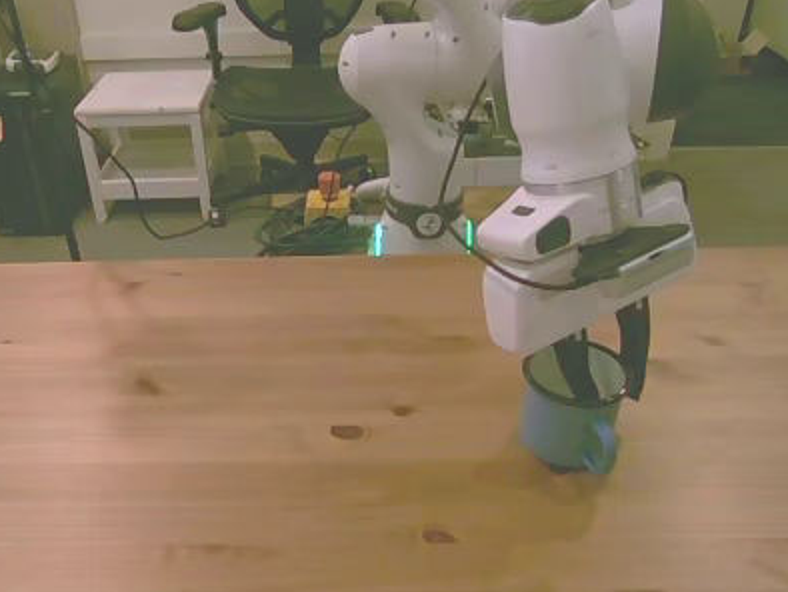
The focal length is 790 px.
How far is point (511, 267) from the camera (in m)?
0.604
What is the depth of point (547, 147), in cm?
58.8
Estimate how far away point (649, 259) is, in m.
0.651
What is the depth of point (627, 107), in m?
0.581
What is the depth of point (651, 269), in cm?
65.4
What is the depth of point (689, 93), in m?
0.625
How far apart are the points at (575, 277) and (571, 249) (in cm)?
3.4
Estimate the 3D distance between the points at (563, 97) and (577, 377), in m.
0.240
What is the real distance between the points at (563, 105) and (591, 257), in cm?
13.0
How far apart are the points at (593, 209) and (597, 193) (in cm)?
1.2
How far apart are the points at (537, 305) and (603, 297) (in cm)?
6.6
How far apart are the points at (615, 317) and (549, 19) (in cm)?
26.2
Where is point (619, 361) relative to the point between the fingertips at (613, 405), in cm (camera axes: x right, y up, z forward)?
0.5, 3.9, -0.1
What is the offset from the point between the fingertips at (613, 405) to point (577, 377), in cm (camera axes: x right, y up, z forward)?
-4.1, 2.7, -2.6
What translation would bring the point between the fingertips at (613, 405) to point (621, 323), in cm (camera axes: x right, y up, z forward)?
-0.2, 7.3, -2.3
